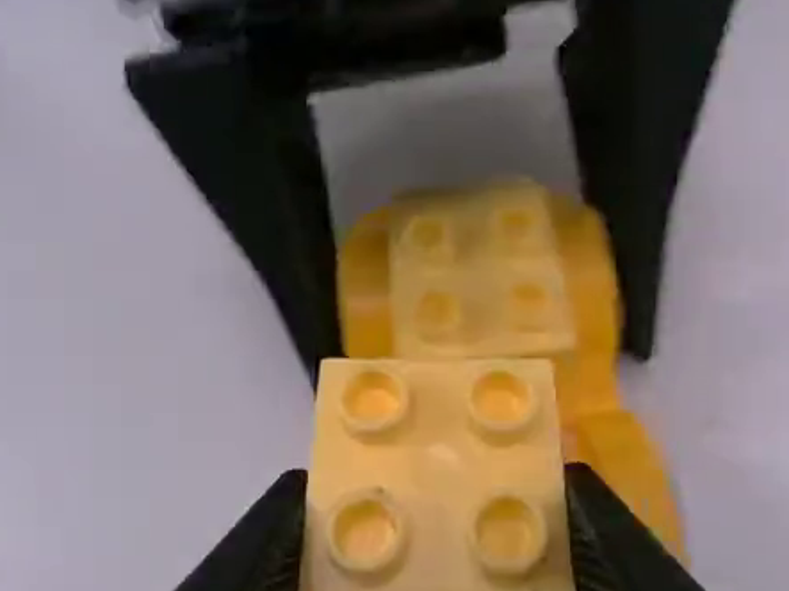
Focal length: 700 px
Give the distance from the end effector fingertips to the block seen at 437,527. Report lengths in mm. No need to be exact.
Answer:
It's 13 mm.
